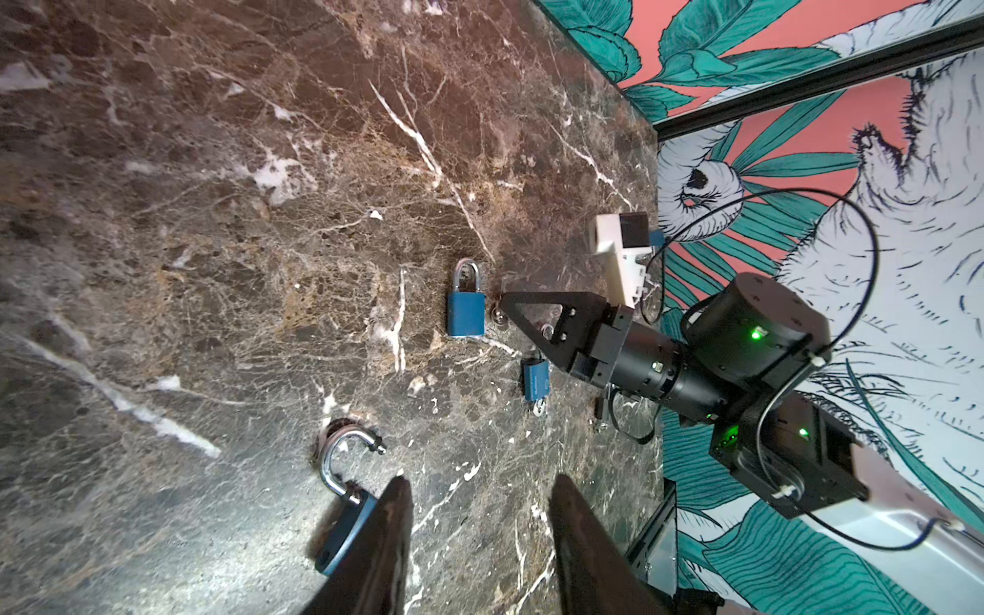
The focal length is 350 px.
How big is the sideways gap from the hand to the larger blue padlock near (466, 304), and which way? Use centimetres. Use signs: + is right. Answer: -1.0
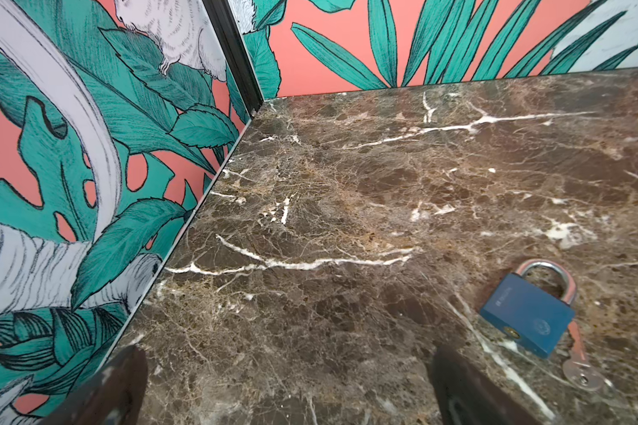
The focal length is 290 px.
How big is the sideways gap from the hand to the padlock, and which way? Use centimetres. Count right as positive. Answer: +17.5
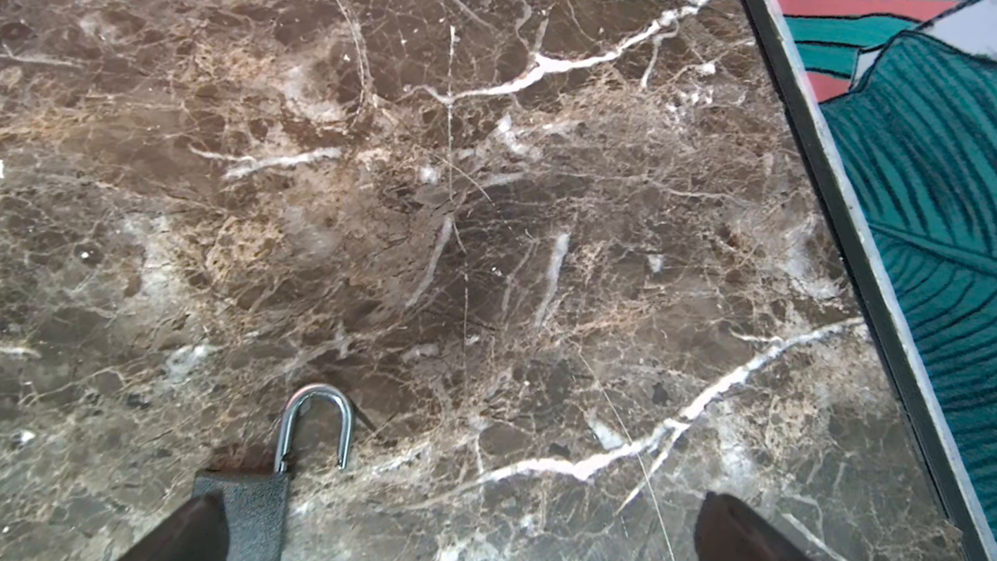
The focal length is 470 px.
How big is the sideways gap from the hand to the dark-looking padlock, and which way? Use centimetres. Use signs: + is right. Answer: -7.1
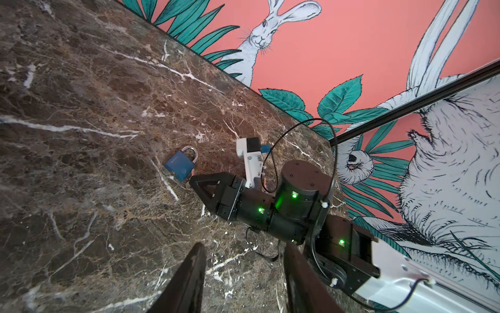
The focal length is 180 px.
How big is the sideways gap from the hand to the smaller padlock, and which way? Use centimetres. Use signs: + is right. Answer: -11.9
